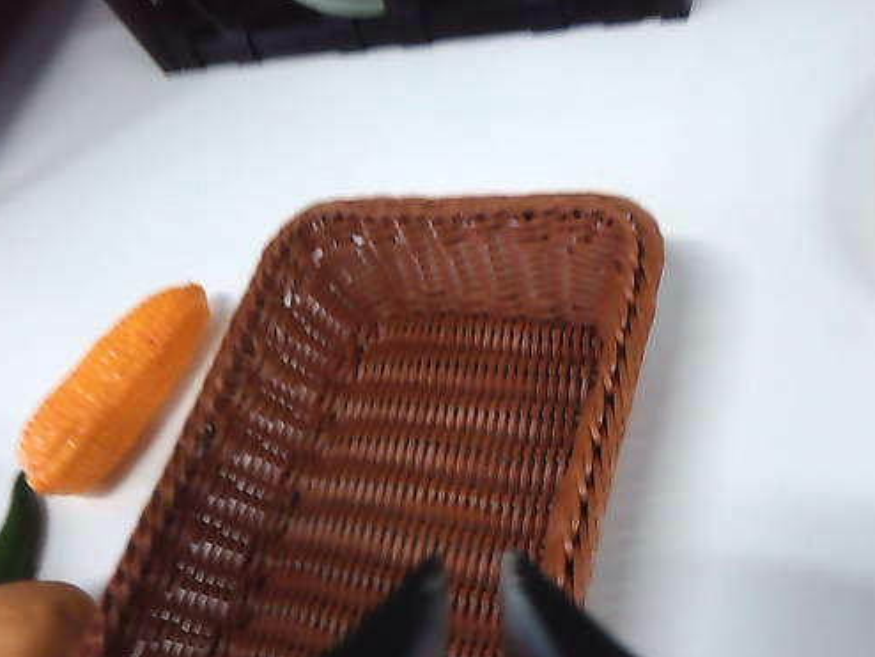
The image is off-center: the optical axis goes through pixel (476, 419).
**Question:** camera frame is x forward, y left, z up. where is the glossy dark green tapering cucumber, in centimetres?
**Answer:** (40.4, 23.2, -6.6)

